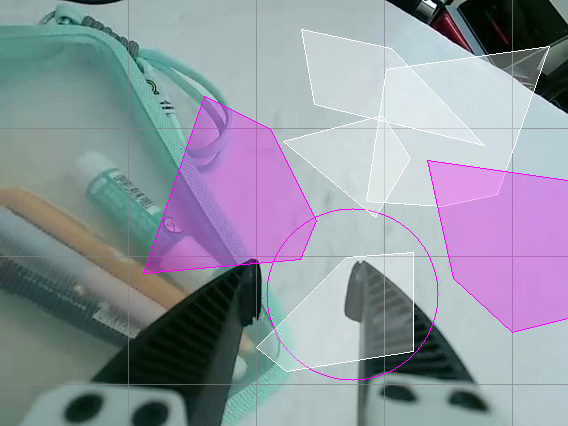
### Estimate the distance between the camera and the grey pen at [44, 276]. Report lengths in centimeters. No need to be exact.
18 cm

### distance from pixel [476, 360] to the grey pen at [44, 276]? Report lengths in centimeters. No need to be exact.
25 cm

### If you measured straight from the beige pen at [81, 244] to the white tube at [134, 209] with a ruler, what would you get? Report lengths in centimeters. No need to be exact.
3 cm

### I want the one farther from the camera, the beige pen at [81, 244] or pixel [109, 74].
Pixel [109, 74]

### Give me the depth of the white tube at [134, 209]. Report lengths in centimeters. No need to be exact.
21 cm

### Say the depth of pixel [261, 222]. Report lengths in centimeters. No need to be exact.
24 cm

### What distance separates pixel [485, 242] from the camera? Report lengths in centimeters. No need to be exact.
31 cm

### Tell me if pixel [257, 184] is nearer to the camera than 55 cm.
Yep

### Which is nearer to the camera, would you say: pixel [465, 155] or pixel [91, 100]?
Pixel [91, 100]

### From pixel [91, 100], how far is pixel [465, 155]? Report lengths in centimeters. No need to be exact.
29 cm

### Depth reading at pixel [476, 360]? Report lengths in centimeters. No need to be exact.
25 cm

